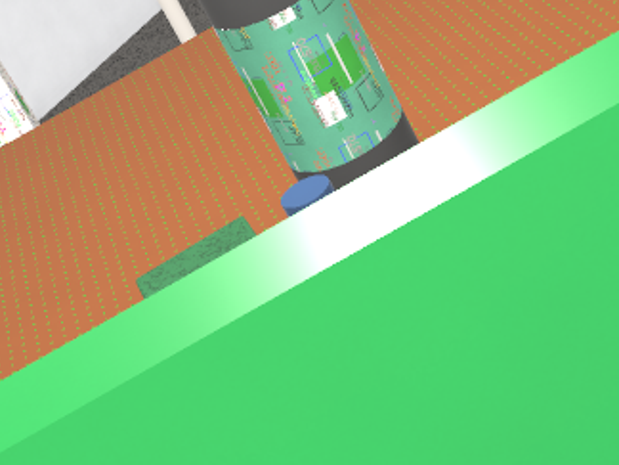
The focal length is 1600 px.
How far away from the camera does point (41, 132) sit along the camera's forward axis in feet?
5.01

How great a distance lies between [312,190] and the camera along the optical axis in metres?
0.89

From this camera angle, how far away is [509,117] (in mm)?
235

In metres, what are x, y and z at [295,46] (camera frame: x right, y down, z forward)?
(-0.009, -0.119, 1.041)

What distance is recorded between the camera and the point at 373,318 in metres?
0.23

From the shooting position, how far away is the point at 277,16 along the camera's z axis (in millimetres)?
1031

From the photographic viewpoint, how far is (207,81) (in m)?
1.44

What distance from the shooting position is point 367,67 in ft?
3.52

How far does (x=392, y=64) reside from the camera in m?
1.28

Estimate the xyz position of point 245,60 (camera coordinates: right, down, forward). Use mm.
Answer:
(-42, -113, 1057)

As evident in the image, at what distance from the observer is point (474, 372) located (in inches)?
9.27

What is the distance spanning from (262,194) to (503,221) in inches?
38.33

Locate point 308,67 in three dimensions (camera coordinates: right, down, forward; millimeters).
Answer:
(-1, -107, 1049)
